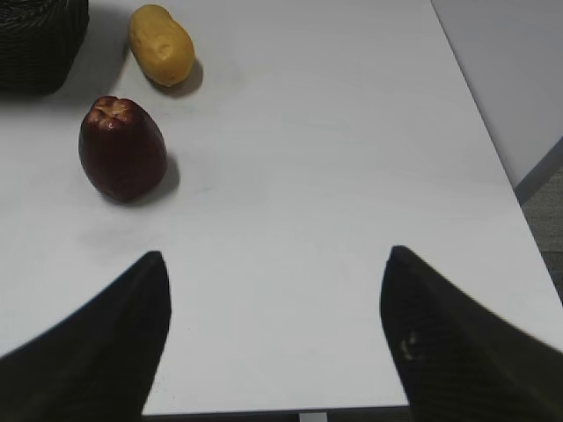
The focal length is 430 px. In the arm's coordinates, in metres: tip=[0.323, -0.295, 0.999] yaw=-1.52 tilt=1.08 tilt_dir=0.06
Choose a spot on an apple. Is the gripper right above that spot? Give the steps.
Apple: pixel (121, 148)
Spot straight below the gripper: below the picture
Error right in the picture ≈ -0.118 m
Error up in the picture ≈ 0.180 m
Picture right, in the arm's axes = (cos(yaw), sin(yaw)) = (cos(-1.52), sin(-1.52)) = (0.051, -0.999)
Picture up, in the arm's axes = (-sin(yaw), cos(yaw)) = (0.999, 0.051)
Move = error right × picture right + error up × picture up = -0.118 × (0.051, -0.999) + 0.180 × (0.999, 0.051) = (0.174, 0.127) m
Goal = tip + move = (0.323, -0.295) + (0.174, 0.127) = (0.497, -0.168) m
Distance to move = √(0.174² + 0.127²) = 0.215 m
Lined up (within 0.02 m)? 0.215 ≥ 0.02, so no
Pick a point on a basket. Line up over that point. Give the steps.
Basket: pixel (40, 45)
Spot straight below the gripper: below the picture
Error right in the picture ≈ -0.224 m
Error up in the picture ≈ 0.317 m
Picture right, in the arm's axes = (cos(yaw), sin(yaw)) = (cos(-1.52), sin(-1.52)) = (0.051, -0.999)
Picture up, in the arm's axes = (-sin(yaw), cos(yaw)) = (0.999, 0.051)
Move = error right × picture right + error up × picture up = -0.224 × (0.051, -0.999) + 0.317 × (0.999, 0.051) = (0.305, 0.240) m
Goal = tip + move = (0.323, -0.295) + (0.305, 0.240) = (0.628, -0.055) m
Distance to move = √(0.305² + 0.240²) = 0.388 m
Already lined up (within 0.02 m)? 0.388 ≥ 0.02, so no
